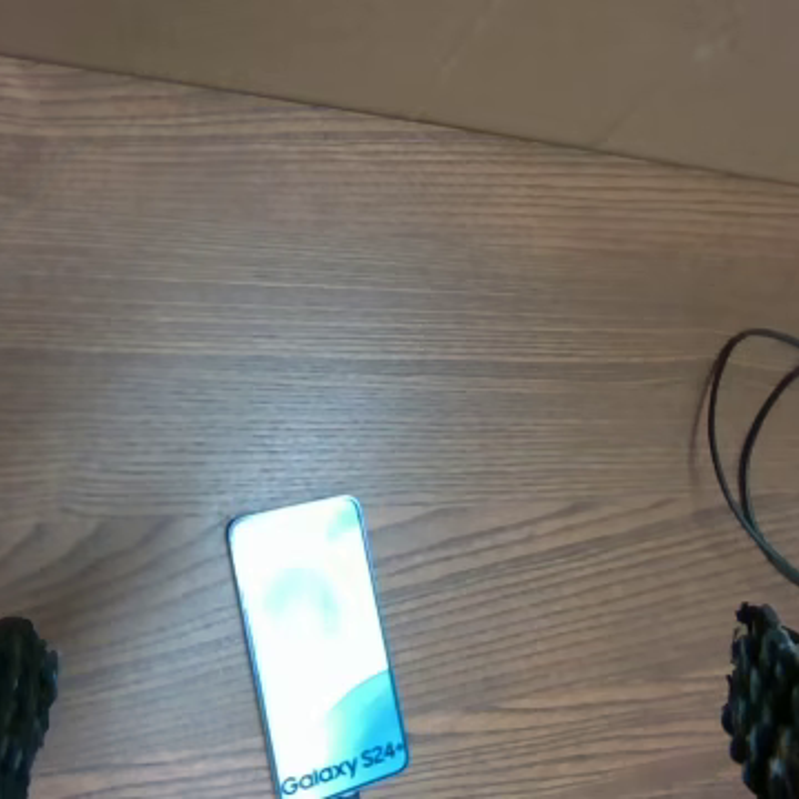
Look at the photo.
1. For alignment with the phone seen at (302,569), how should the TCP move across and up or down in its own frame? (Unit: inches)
2.1 left / 7.4 down
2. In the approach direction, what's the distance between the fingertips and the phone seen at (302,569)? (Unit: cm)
24.8
